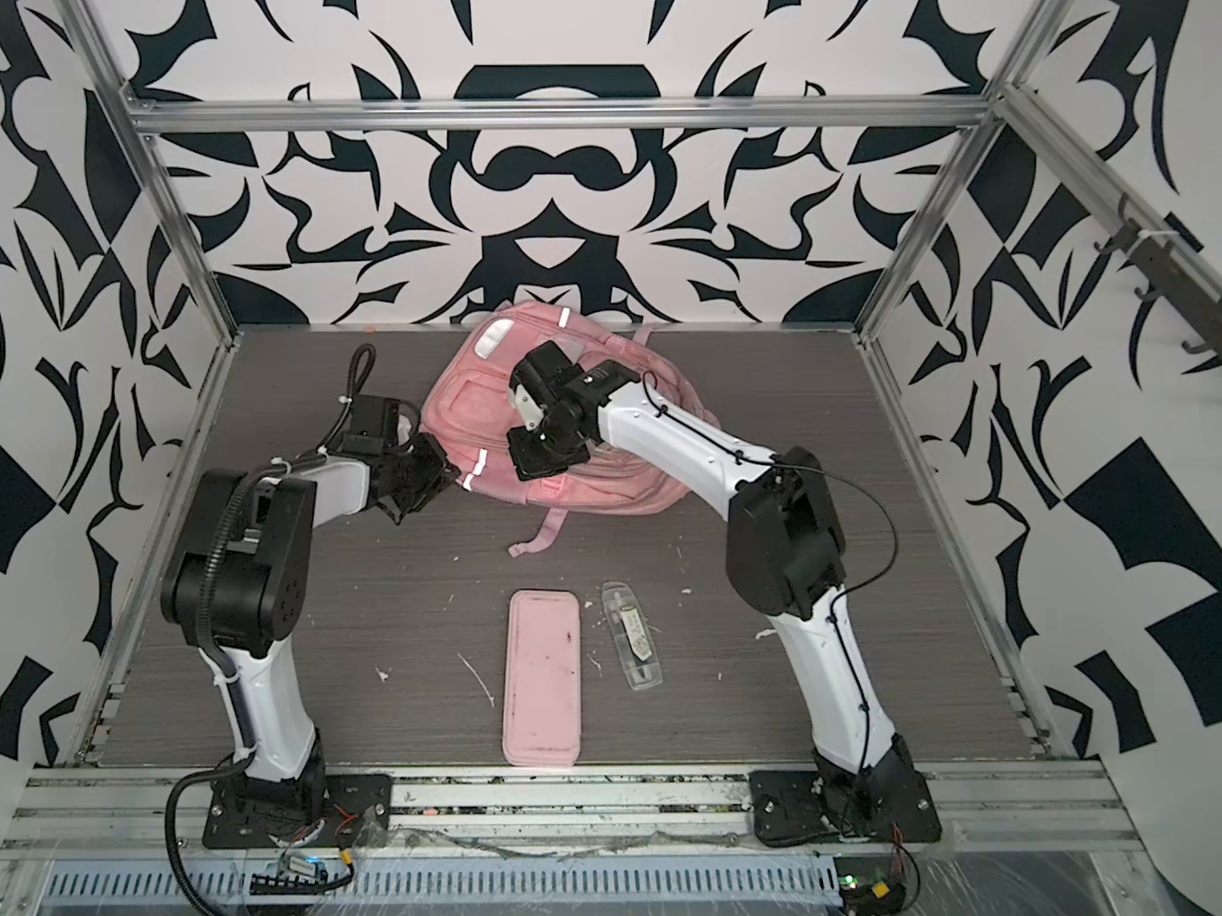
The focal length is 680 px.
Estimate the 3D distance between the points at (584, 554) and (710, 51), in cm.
70.9
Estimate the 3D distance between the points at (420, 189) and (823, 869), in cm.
102.7
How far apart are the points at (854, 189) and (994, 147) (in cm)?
18.4
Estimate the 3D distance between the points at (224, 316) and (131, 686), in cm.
64.8
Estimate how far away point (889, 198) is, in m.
1.083
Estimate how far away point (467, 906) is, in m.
0.700
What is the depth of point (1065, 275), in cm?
84.4
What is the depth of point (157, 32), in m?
0.879
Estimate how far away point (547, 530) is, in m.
0.975
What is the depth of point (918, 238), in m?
1.110
